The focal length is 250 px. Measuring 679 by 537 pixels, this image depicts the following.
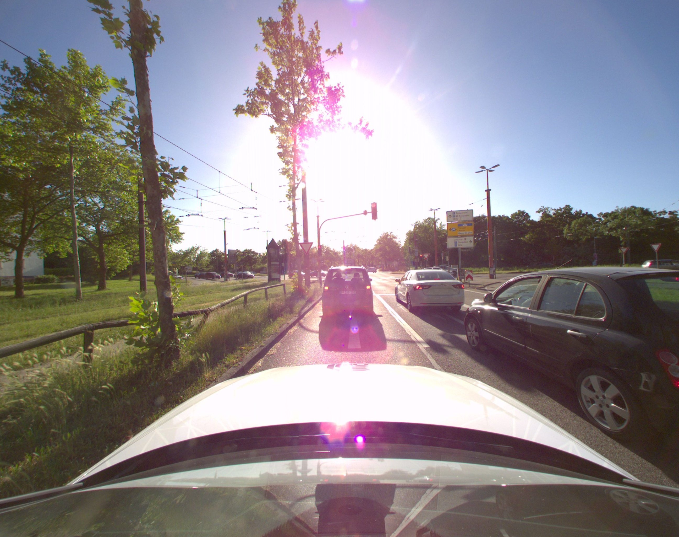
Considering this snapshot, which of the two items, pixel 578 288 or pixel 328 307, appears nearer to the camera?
pixel 578 288

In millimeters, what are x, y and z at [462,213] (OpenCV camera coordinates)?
(10282, -4549, 22022)

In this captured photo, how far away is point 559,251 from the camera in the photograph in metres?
59.4

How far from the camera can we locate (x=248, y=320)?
6580 mm

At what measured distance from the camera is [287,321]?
6.88 m

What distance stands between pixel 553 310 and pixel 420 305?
5325 mm

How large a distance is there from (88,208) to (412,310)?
101 ft

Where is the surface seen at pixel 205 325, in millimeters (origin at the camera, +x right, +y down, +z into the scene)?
(-2567, 1067, 4691)

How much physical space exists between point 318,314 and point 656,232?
7266 cm

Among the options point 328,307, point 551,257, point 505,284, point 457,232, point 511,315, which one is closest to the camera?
point 511,315

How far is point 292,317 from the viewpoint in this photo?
7.48m

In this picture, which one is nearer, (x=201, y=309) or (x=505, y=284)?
(x=505, y=284)

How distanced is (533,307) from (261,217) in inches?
864

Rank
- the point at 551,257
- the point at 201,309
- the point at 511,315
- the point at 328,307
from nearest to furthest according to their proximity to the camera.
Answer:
1. the point at 511,315
2. the point at 201,309
3. the point at 328,307
4. the point at 551,257

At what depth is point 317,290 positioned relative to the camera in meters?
14.3

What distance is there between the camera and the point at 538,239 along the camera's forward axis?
201 feet

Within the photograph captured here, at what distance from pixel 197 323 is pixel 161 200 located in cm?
193

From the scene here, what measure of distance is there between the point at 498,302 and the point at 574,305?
1025 mm

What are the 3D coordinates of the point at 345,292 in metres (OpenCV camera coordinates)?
(0.04, 0.79, 8.03)

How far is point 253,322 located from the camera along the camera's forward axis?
6301 millimetres

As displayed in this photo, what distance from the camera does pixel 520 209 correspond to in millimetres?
67495

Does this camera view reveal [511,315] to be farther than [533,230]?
No

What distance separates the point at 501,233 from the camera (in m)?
60.2
